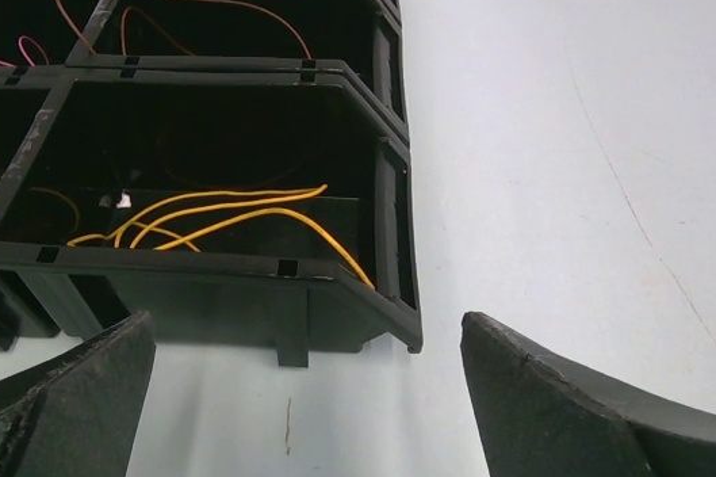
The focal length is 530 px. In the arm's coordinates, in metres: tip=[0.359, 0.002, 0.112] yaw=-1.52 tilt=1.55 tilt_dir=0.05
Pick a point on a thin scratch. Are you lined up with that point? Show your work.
Thin scratch: pixel (287, 427)
Going straight down, the gripper lands at: (321, 451)
Error right in the image ≈ -0.014 m
Error up in the image ≈ 0.011 m
Image right, in the arm's axes = (cos(yaw), sin(yaw)) = (cos(-1.52), sin(-1.52)) = (0.051, -0.999)
Image up, in the arm's axes = (-sin(yaw), cos(yaw)) = (0.999, 0.051)
Move = error right * image right + error up * image up = -0.014 * (0.051, -0.999) + 0.011 * (0.999, 0.051) = (0.010, 0.015) m
New position = tip + move = (0.359, 0.002) + (0.010, 0.015) = (0.369, 0.017) m
Length of the move = sqrt(0.010^2 + 0.015^2) = 0.018 m
Lined up (within 0.02 m)? 0.018 < 0.02, so yes
